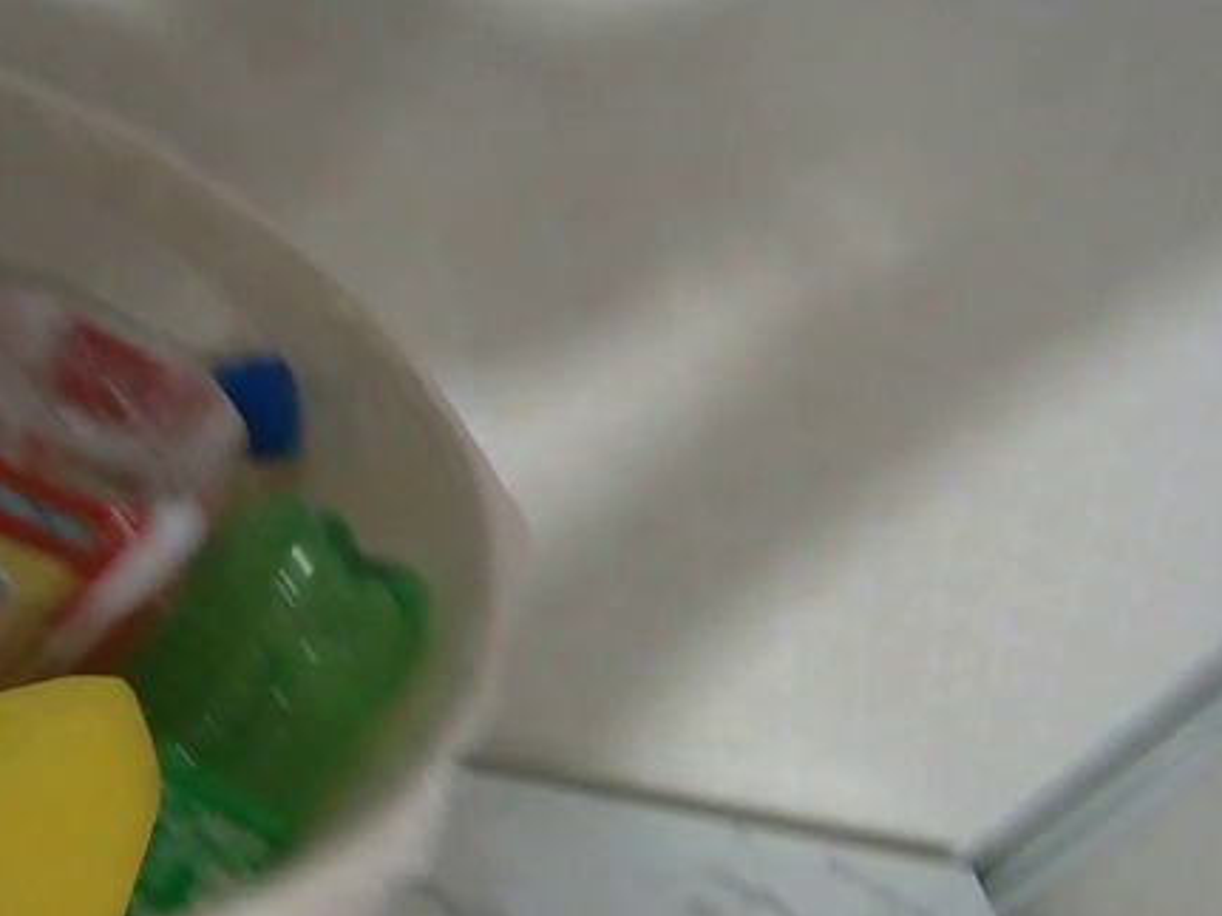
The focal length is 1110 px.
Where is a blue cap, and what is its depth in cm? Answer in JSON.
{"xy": [256, 381], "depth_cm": 34.0}
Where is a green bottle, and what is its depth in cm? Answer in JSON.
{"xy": [282, 656], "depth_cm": 26.5}
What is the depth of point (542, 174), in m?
0.42
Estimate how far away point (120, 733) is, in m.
0.09
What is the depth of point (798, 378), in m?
0.52
